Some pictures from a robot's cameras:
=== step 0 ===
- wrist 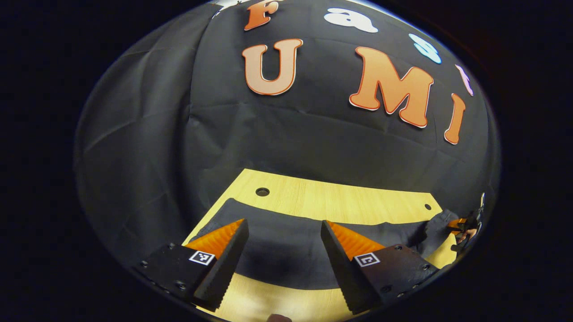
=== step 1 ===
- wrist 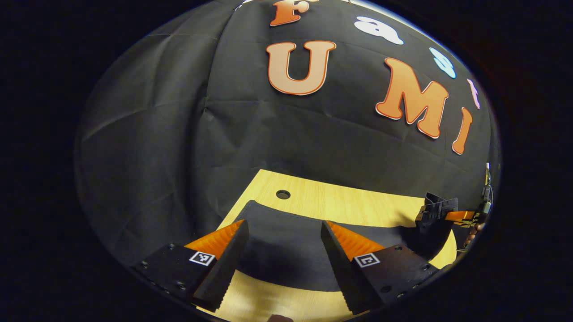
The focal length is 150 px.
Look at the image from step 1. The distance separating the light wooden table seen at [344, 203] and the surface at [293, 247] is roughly 31.0 cm.
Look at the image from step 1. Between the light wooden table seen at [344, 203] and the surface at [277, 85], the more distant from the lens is the light wooden table seen at [344, 203].
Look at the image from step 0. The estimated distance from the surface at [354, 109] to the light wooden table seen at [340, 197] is 40.1 cm.
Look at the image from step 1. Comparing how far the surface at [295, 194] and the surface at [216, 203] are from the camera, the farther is the surface at [216, 203].
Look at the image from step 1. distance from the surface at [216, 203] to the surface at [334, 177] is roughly 64.7 cm
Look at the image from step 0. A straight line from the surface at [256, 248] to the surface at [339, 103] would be 54.7 cm long.
